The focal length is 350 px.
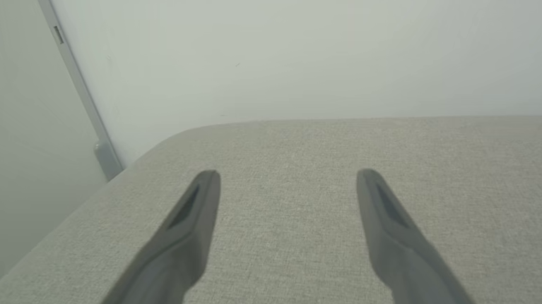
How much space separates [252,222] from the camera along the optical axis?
1.033 ft

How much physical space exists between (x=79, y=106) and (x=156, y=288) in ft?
2.99

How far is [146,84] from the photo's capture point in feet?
2.69

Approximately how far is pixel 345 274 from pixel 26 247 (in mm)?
766

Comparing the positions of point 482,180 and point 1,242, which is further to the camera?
point 1,242

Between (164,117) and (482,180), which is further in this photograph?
(164,117)

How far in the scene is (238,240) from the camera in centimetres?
29.8

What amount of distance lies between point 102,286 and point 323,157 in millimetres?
247

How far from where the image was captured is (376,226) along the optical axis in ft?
0.27

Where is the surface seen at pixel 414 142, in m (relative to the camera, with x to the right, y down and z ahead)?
(0.167, -0.011, 0.387)

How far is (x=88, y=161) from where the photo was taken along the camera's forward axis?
896 millimetres

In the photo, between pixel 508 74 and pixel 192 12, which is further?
pixel 192 12

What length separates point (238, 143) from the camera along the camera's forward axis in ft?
1.58

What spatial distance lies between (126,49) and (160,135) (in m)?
0.21

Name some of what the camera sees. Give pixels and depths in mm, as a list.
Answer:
- pale wall (345, 19): 604 mm

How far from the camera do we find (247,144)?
1.543 ft

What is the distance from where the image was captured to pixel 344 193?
324mm

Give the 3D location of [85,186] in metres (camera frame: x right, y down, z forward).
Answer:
(-0.454, 0.086, 0.888)
